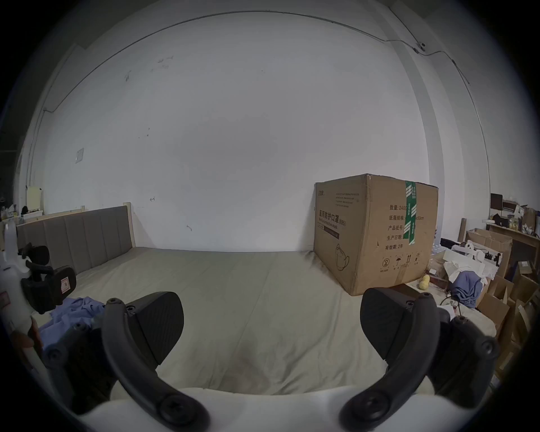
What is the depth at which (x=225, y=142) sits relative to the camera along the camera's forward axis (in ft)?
3.38

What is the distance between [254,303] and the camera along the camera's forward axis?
545 mm

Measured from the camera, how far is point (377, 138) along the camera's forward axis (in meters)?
1.06

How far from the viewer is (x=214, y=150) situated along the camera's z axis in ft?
3.39

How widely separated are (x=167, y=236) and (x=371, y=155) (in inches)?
69.21

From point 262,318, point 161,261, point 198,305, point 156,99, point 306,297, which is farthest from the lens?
point 156,99

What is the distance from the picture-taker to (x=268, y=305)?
21.00 inches

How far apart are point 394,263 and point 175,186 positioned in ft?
4.64

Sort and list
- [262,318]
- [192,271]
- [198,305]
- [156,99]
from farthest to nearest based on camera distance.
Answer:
1. [156,99]
2. [192,271]
3. [198,305]
4. [262,318]

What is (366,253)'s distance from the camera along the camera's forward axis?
0.54m

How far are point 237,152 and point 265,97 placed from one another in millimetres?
491

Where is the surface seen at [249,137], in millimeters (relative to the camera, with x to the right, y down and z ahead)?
(-140, -551, 1035)

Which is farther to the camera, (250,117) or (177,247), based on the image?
(177,247)

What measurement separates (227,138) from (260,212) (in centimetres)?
57.9

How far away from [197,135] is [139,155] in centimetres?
55.8

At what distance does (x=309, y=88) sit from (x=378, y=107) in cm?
67.4

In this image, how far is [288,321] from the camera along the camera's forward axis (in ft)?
1.46

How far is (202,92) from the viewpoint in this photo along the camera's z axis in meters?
0.95

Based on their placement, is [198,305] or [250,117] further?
[250,117]

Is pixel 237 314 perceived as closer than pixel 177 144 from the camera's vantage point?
Yes

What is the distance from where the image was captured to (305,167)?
1084mm

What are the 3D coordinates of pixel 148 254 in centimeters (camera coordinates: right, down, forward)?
(-87.9, 27.5, 92.0)

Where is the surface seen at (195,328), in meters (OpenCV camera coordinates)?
(-0.229, 0.346, 0.380)
